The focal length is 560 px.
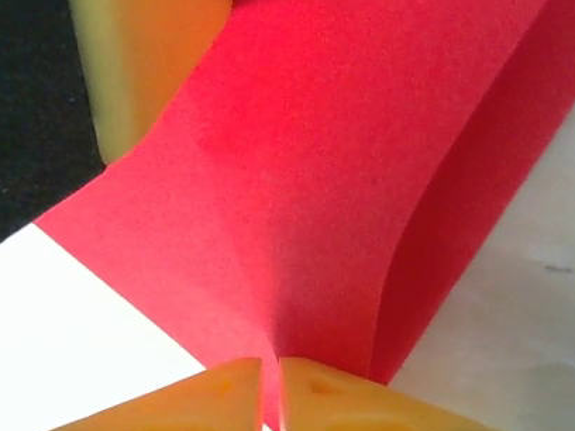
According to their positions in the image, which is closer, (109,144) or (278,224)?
(109,144)

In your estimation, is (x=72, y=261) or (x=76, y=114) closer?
(x=76, y=114)

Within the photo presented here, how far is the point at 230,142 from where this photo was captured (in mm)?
96

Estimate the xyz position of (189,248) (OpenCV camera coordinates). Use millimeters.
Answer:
(-19, 6, 110)

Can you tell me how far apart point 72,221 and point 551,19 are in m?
0.10

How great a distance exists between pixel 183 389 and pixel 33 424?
0.12 metres

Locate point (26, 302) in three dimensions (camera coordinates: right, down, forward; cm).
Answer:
(-7.0, 2.3, 14.7)

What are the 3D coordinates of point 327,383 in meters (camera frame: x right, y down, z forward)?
(0.006, 0.024, 0.082)

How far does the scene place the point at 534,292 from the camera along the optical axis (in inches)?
3.10

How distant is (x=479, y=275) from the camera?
0.268ft

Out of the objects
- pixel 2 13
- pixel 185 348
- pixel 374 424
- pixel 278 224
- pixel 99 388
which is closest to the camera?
pixel 2 13

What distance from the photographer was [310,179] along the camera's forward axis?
9.0 cm

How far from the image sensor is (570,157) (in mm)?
70

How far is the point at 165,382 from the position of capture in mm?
128

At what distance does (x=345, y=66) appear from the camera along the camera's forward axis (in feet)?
0.26

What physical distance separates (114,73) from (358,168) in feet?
0.14

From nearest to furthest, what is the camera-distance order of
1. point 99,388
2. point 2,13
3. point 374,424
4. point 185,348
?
point 2,13, point 374,424, point 185,348, point 99,388

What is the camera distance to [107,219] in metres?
0.12

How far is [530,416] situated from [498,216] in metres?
0.03

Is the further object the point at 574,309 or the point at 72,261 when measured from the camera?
the point at 72,261

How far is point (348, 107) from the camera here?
0.08m

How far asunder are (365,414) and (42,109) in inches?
2.08

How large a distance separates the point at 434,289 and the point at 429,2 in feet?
0.14
